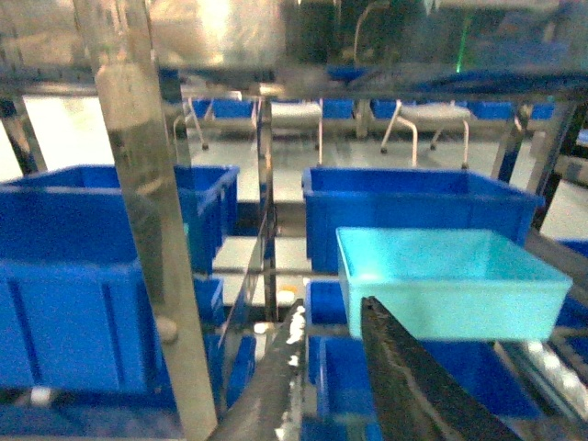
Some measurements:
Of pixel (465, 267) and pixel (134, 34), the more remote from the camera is pixel (465, 267).
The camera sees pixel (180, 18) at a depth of 19 cm.
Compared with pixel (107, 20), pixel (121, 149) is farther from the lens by 4 cm.
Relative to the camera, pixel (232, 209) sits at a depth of 102 cm.
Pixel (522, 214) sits 76 cm from the camera.
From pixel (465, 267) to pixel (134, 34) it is 73 cm.
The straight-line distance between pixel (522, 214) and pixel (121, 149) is 78 cm.
